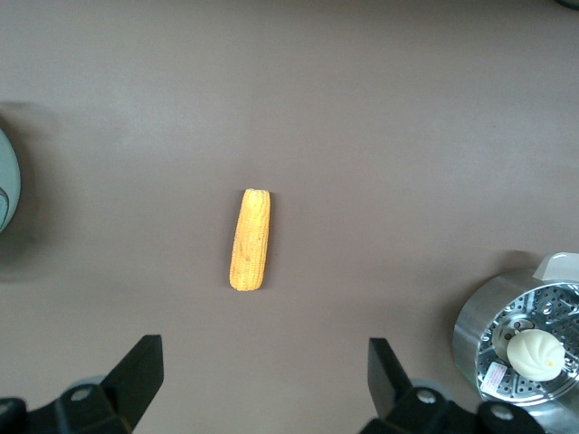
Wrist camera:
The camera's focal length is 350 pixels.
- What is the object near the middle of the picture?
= A yellow corn cob
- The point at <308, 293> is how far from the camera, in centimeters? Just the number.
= 56.7
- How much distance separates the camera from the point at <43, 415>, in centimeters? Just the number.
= 10.4
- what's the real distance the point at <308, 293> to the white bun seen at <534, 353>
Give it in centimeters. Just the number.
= 36.5
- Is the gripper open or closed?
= The gripper is open.
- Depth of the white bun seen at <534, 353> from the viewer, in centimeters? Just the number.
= 54.2
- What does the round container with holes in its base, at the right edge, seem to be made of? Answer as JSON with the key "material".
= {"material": "metal"}
